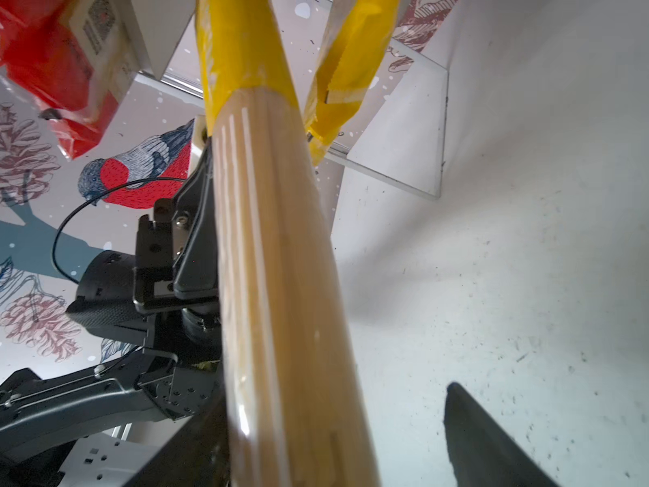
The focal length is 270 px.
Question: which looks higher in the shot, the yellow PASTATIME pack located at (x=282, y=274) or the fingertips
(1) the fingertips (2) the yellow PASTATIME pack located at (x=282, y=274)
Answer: (2)

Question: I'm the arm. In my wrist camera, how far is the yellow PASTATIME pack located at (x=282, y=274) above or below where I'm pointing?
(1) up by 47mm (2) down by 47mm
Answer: (1)

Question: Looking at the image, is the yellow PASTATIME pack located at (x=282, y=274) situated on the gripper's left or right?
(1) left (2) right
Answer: (1)

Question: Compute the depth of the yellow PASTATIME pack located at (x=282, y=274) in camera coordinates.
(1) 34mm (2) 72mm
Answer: (2)

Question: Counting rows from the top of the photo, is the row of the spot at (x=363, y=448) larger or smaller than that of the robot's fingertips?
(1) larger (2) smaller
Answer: (1)

